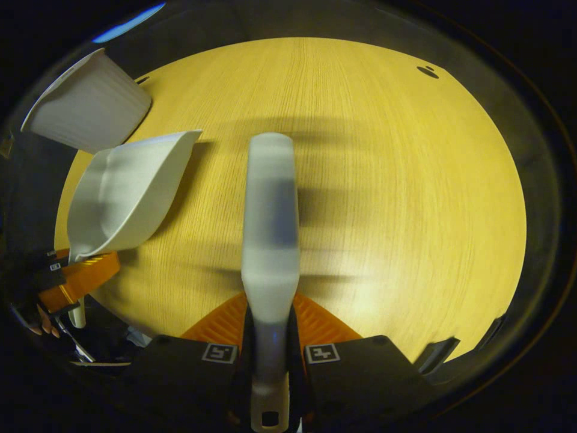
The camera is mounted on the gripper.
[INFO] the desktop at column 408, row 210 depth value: 15 cm
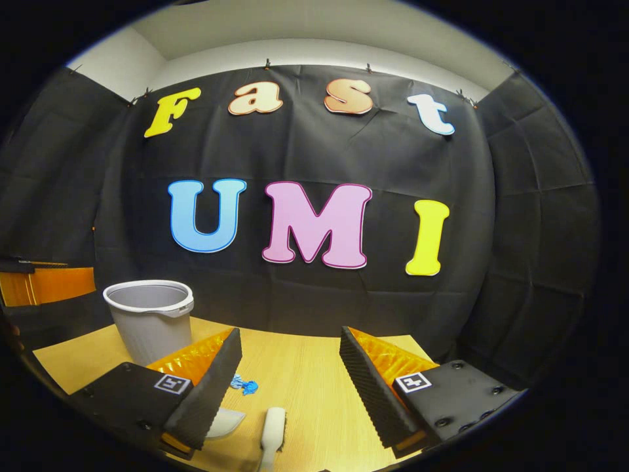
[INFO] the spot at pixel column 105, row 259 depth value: 53 cm
